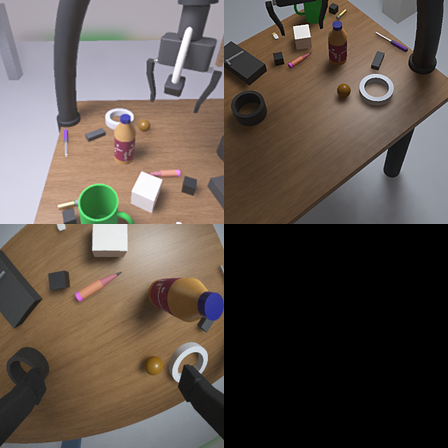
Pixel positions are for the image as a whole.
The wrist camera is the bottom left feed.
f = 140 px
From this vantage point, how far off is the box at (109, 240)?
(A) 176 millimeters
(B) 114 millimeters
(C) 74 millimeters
A
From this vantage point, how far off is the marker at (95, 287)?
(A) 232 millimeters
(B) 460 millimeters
A
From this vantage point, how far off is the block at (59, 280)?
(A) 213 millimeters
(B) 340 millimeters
A
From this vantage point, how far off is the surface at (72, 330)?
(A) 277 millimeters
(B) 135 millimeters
A
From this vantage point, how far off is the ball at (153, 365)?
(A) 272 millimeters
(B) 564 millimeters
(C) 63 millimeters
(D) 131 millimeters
A
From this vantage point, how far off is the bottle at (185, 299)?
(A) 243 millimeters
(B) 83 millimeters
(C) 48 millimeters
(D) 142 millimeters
D
